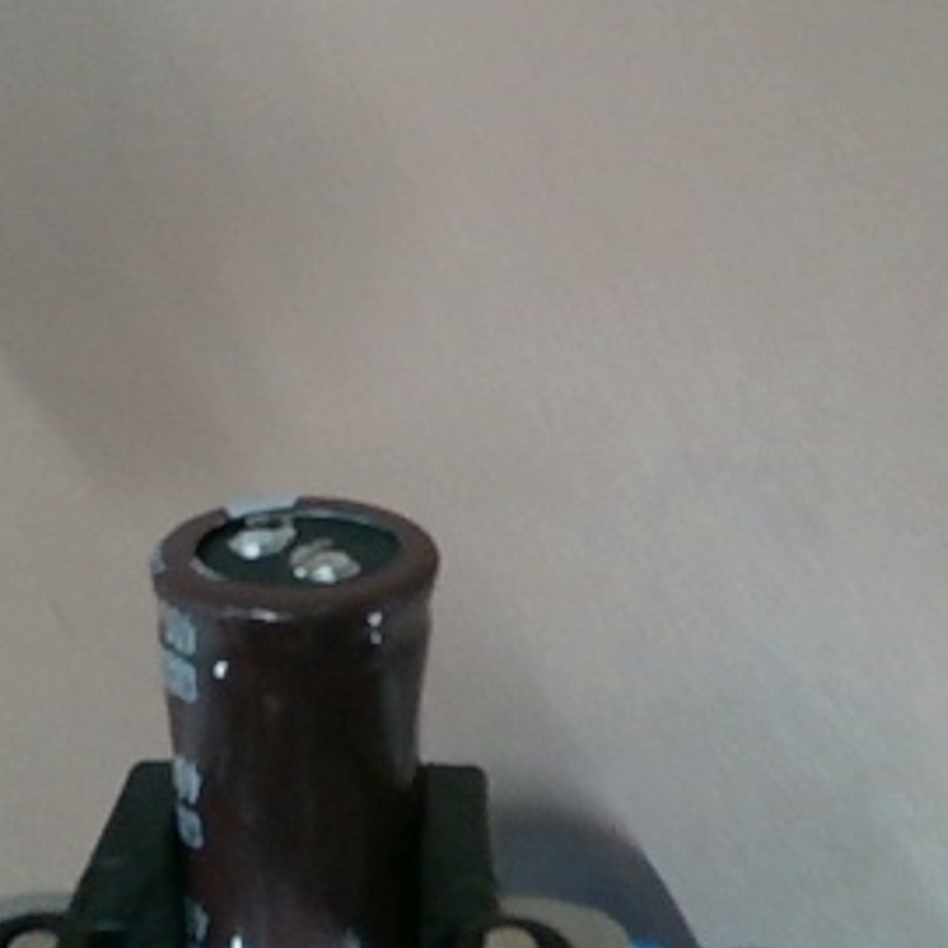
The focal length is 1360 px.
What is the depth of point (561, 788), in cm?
26.7
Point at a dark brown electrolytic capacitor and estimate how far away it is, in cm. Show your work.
Pixel: (295, 599)
Edges: (180, 809), (414, 809)
Apparent size = 414 - 180 = 234 px
Physical size ~ 2.4 cm
Distance from the camera = focal length * physical size / apparent size = 1360 * 2.4 / 234 = 13.9 cm
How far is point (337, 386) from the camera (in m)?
0.251
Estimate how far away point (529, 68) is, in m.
0.241
